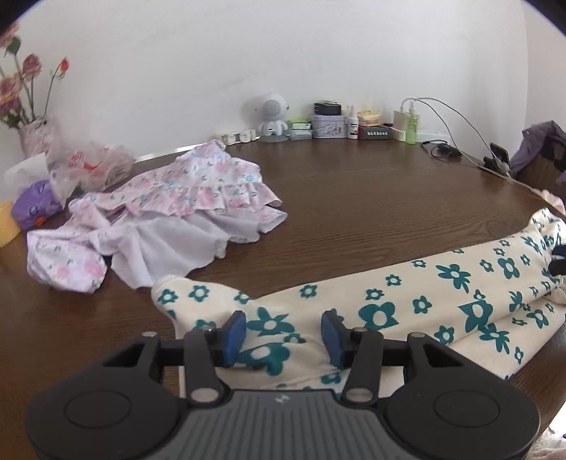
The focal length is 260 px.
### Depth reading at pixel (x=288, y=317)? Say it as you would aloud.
Six inches

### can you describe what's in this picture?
two crumpled floral fabrics, one pink and one cream with teal flowers, lie on a dark brown table with flowers, small items and cables around the edges, and a black gripper in front.

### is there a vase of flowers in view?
yes, there's one at the left edge.

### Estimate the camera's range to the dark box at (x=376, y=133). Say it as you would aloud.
Twenty-five inches

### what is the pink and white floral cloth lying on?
the brown table

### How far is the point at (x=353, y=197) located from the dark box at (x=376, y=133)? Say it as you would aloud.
Seventeen inches

